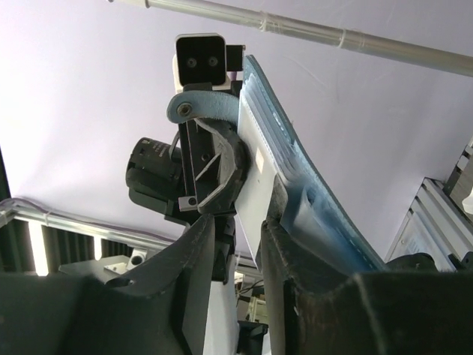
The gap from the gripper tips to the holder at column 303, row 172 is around 1.6 inches.
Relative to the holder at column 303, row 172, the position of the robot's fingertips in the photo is lower.
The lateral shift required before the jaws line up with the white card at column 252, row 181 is 0.3 inches right.
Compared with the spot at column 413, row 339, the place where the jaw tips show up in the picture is higher.
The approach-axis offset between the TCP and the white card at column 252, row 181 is 1.1 inches.
